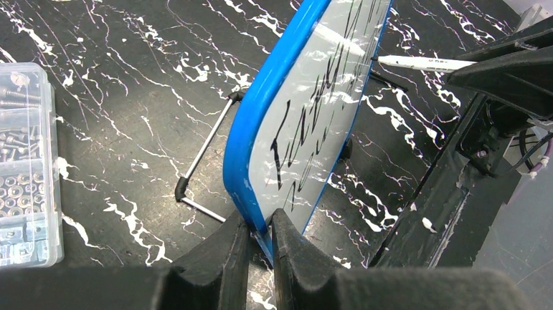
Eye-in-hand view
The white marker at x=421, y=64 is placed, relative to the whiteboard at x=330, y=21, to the right in this shot.
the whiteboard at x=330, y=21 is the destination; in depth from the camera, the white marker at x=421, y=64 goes closer
